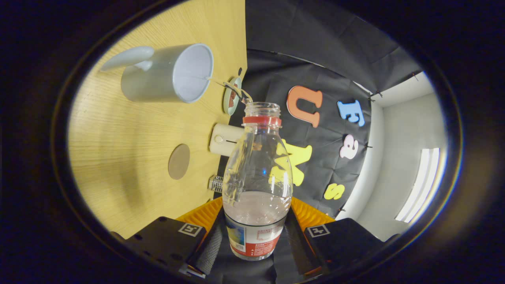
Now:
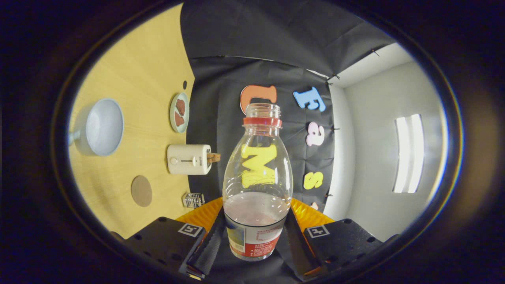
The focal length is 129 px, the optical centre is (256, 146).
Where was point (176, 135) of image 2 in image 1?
[223, 115]
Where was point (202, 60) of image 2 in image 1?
[255, 52]
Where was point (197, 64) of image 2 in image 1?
[251, 55]
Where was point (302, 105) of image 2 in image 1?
[343, 116]
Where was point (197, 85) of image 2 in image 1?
[248, 75]
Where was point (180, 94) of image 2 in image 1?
[236, 79]
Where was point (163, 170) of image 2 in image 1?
[204, 146]
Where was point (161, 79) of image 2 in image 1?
[226, 59]
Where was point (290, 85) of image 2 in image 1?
[336, 93]
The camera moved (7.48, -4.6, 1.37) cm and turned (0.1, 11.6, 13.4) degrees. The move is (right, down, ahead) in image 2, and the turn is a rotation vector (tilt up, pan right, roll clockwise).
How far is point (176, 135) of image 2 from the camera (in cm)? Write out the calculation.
In image 1: (223, 115)
Lens distortion: too large to triangulate
Depth ≈ 53.2 cm
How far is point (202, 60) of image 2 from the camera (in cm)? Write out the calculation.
In image 1: (255, 52)
Lens distortion: too large to triangulate
Depth ≈ 70.7 cm
